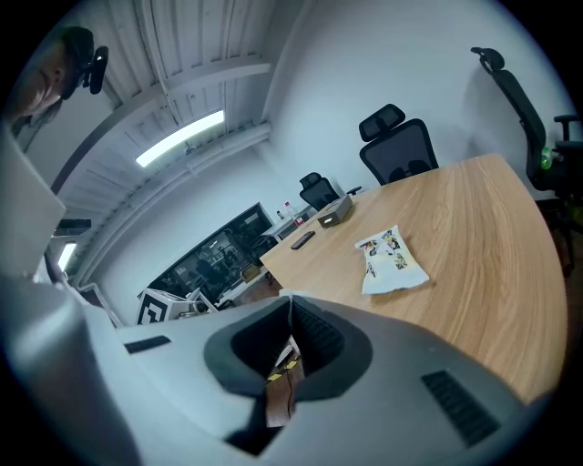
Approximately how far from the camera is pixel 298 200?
123.94 inches

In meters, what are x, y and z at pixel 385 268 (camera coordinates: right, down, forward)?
(0.168, 0.068, 0.213)

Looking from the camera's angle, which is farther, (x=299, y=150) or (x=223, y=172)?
(x=223, y=172)

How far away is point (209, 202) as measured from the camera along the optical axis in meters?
2.564

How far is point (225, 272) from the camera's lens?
9.048 ft

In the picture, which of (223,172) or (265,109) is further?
(223,172)

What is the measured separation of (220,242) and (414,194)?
3.039m

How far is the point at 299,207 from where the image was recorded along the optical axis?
2.836 meters

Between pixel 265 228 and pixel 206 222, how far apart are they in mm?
1256

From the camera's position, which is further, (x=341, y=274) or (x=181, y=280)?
(x=181, y=280)

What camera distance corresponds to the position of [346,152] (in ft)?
5.104

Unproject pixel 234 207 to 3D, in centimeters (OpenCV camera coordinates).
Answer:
(-119.0, -47.8, 273.5)

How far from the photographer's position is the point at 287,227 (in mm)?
2136

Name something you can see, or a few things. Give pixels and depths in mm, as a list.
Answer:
- pack (389, 260): 216 mm

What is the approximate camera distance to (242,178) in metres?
2.768

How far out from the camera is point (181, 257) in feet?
7.827

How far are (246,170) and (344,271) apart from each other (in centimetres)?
304.8

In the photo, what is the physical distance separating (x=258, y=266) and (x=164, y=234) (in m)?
2.105
